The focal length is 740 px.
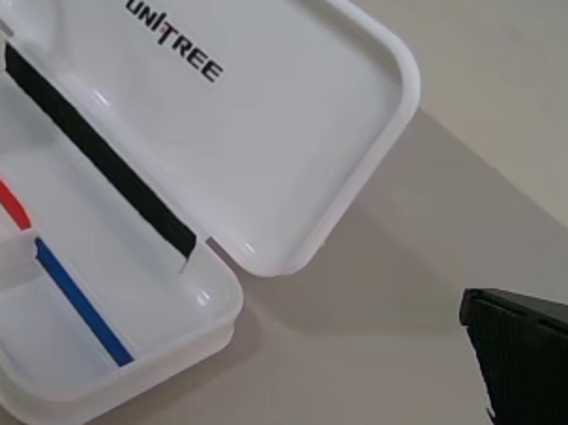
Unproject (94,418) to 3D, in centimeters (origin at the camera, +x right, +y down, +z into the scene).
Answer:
(-5.6, 6.2, 21.3)

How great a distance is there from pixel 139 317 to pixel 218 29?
0.11 metres

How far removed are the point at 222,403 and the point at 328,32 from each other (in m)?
0.12

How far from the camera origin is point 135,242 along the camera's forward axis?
10.41 inches

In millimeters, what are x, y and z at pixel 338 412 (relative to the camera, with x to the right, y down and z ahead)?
(17, 64, 240)

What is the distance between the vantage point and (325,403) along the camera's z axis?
24.1 cm

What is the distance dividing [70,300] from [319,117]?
103 millimetres

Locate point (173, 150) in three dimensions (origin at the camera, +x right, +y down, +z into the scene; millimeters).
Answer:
(-43, -24, 283)

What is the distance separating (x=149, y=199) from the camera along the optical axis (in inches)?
10.61

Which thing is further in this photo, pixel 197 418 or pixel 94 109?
pixel 94 109

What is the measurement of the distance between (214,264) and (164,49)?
8.7 centimetres

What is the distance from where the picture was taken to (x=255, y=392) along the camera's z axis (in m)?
0.24

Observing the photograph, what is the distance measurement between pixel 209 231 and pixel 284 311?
0.04 metres

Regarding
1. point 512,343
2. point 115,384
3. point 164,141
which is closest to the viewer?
point 512,343

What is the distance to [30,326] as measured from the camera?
229 millimetres

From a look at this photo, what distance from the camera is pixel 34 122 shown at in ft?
0.98

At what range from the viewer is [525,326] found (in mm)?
92

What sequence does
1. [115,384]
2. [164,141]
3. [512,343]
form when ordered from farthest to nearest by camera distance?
[164,141] → [115,384] → [512,343]

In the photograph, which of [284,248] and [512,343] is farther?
[284,248]

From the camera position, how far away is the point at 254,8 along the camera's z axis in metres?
0.26

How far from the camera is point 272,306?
26.3cm

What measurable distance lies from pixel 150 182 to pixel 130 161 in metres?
0.01

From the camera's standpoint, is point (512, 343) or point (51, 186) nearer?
point (512, 343)
